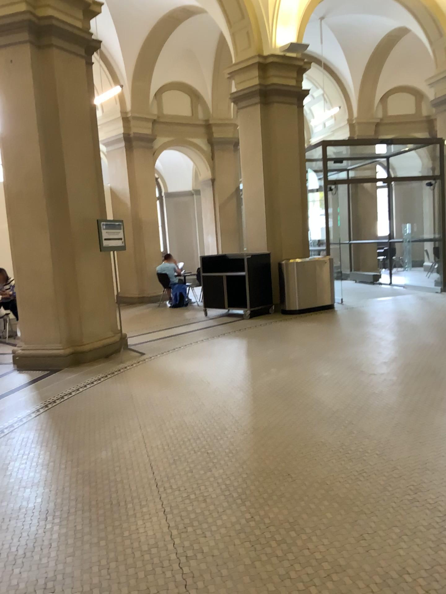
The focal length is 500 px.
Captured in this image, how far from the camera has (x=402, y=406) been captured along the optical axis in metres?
3.97

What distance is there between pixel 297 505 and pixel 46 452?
1.91 meters

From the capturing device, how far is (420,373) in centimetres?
469

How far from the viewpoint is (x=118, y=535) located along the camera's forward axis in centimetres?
250

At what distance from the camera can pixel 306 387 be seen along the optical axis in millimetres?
4594

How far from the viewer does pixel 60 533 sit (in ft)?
8.38

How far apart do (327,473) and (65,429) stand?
7.05 ft

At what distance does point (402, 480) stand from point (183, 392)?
2386 millimetres

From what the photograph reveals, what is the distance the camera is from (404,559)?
7.17 feet

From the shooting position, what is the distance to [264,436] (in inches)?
142

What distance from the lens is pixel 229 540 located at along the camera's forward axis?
240cm

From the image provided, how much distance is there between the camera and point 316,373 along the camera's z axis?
16.3 feet

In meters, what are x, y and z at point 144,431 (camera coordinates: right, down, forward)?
(-0.62, 1.06, 3.84)

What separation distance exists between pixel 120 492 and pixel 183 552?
0.74 m

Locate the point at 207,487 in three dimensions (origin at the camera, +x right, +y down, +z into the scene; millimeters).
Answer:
(-101, 1133, 2924)

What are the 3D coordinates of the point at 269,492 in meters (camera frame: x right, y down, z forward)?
(0.26, 1.12, 2.82)
